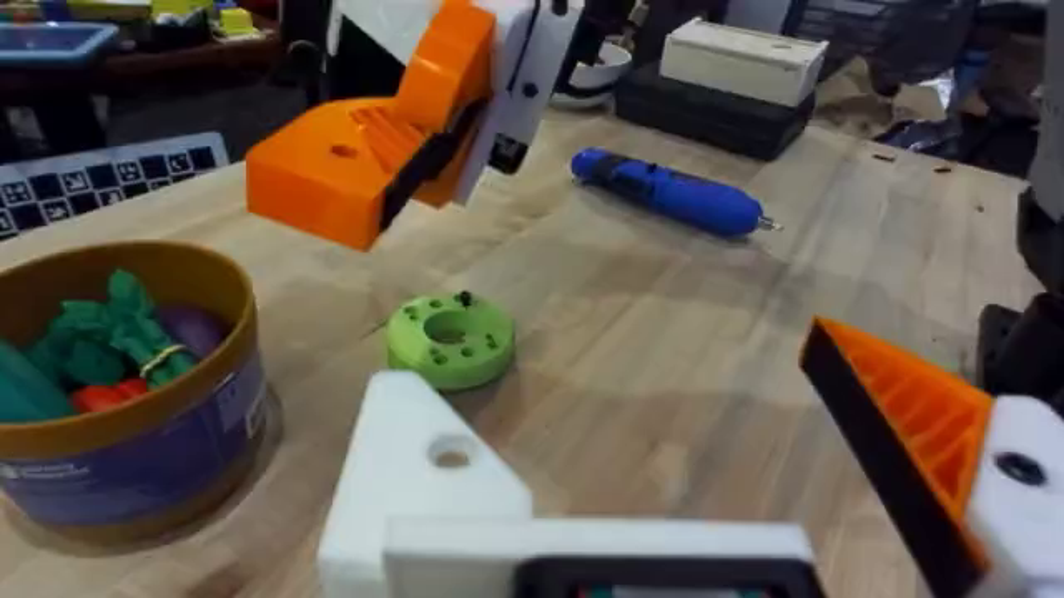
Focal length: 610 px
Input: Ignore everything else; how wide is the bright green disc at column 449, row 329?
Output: about 0.084 m
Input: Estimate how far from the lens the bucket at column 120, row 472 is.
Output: about 0.257 m
